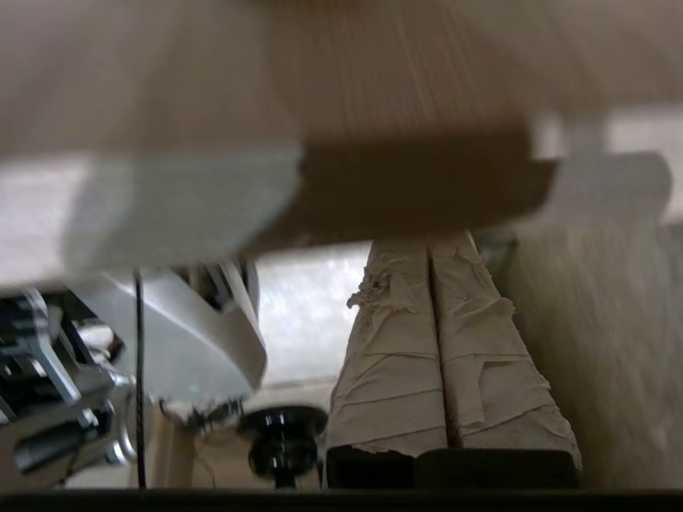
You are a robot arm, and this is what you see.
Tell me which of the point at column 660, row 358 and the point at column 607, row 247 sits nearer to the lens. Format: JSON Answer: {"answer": "point at column 660, row 358"}
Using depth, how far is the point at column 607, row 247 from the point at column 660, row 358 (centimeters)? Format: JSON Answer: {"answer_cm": 14.6}
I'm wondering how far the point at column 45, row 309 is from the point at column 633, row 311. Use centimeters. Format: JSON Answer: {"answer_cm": 68.5}
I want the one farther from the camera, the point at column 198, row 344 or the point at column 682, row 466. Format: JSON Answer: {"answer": "point at column 198, row 344"}
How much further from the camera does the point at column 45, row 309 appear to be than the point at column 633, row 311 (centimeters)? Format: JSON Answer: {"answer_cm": 7.9}
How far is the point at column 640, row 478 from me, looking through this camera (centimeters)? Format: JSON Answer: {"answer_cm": 50.5}
